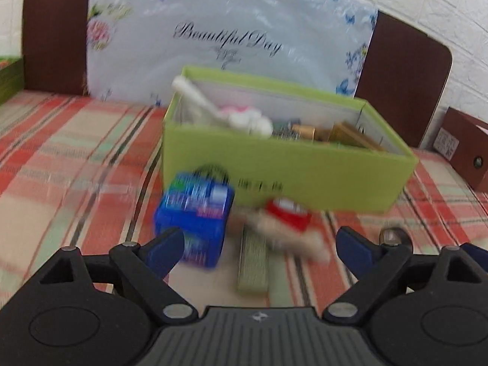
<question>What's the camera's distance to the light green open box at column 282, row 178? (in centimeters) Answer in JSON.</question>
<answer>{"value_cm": 27.1}</answer>
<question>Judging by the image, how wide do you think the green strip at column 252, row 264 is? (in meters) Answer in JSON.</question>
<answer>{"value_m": 0.024}</answer>
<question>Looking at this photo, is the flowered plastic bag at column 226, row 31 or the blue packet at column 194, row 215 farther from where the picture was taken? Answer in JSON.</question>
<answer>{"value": "flowered plastic bag"}</answer>
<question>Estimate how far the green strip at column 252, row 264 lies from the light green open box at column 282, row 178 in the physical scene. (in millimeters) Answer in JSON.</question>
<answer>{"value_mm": 95}</answer>
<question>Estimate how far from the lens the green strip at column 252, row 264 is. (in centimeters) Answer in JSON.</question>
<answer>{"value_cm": 20.7}</answer>
